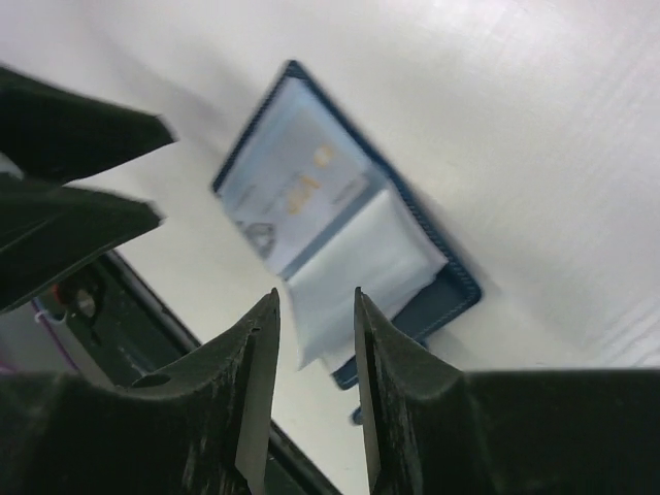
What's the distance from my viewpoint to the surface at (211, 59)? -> 24.7cm.
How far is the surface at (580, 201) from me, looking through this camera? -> 16.2cm.
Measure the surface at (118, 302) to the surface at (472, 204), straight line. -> 34.8cm.
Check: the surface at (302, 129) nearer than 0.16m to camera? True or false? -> False.
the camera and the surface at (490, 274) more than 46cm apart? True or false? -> False.
